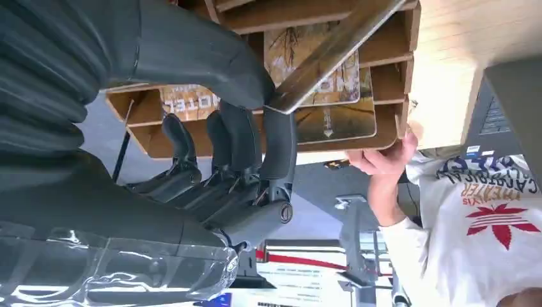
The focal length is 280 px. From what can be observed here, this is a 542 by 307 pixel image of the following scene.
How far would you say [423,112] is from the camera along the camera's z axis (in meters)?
0.386

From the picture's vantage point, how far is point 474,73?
305 millimetres

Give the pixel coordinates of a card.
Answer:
(333, 54)

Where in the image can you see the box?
(383,45)

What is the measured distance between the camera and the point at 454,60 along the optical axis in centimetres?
28.9

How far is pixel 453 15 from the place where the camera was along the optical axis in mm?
238

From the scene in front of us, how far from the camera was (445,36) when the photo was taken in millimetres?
260

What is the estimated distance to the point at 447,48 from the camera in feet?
0.897

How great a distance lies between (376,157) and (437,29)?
20.0 centimetres

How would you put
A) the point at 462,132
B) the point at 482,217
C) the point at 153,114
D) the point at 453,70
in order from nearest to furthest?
the point at 153,114 < the point at 453,70 < the point at 462,132 < the point at 482,217

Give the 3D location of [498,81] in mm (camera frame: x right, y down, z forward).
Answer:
(228, -75, 276)

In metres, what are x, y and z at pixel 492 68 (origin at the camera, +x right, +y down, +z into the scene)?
(0.234, -0.092, 0.290)

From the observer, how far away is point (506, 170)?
716mm

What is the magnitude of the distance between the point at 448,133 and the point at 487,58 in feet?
0.559

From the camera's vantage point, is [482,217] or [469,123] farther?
[482,217]

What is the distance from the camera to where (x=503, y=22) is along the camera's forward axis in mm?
241

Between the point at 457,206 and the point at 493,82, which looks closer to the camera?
the point at 493,82

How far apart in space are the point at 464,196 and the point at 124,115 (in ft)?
2.582
